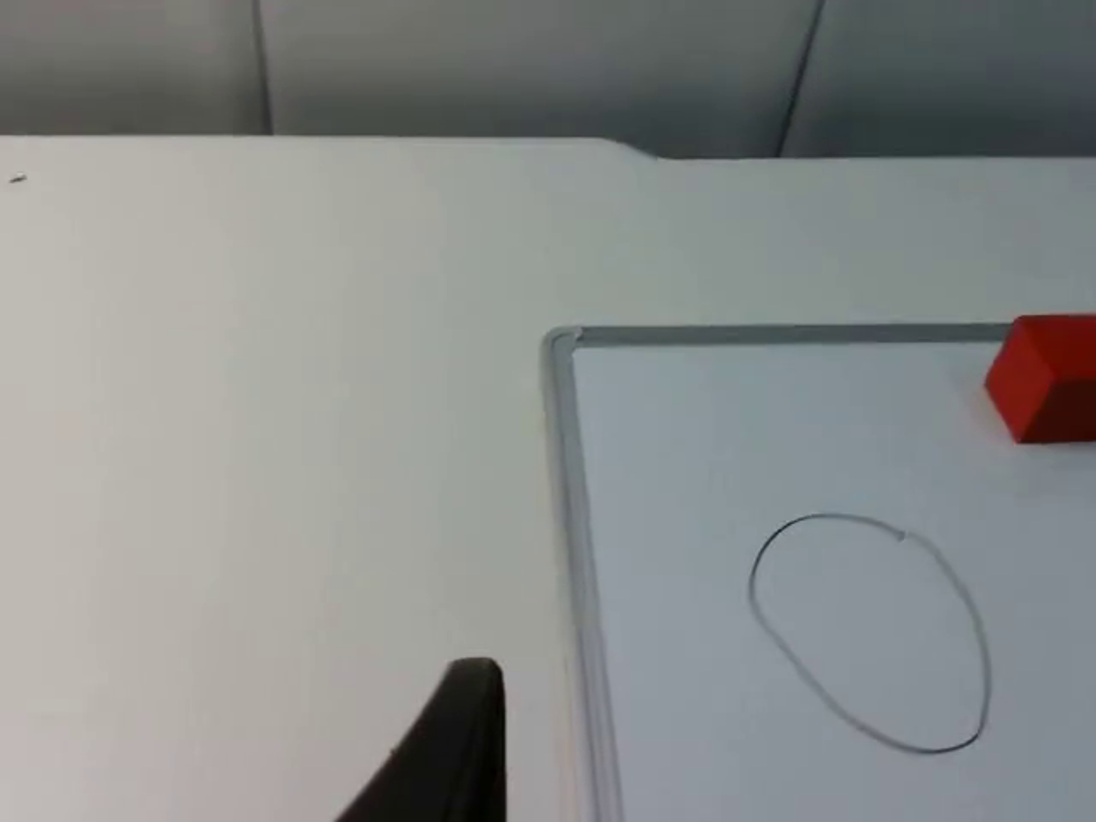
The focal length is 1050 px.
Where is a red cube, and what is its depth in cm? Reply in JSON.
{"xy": [1040, 381], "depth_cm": 54.8}
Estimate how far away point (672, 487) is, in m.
0.53
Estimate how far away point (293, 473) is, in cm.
53.0
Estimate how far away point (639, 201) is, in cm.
72.2
